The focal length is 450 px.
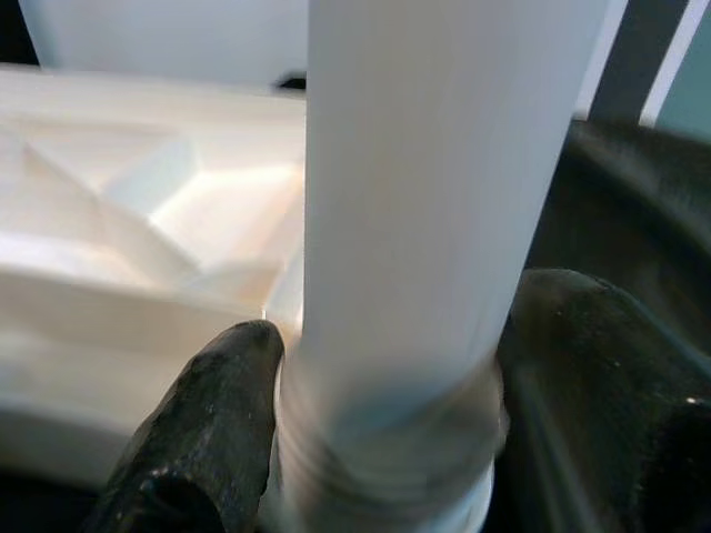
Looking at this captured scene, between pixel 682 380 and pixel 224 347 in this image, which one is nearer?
pixel 682 380

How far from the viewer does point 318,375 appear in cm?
7.1

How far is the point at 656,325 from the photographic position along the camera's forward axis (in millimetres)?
65

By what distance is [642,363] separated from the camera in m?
0.061

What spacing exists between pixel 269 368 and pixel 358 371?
0.065 feet

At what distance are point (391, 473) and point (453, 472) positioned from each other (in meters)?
0.010

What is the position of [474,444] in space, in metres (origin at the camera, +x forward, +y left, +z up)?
(0.073, -0.019, -0.030)

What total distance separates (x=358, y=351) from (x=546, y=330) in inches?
1.32

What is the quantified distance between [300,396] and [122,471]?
0.027m

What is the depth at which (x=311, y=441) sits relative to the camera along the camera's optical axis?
0.075 m

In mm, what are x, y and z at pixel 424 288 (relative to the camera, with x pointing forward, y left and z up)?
(59, -9, -4)

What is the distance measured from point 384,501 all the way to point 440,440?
0.58 inches

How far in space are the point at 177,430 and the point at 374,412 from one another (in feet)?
0.093

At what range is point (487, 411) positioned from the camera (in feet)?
0.237

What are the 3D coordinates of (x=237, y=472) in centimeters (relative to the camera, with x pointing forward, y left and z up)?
(6.4, 1.7, -3.0)

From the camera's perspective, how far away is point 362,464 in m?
0.073

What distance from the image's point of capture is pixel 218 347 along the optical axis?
80mm

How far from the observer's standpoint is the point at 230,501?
0.203 feet

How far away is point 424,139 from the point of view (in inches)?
2.06
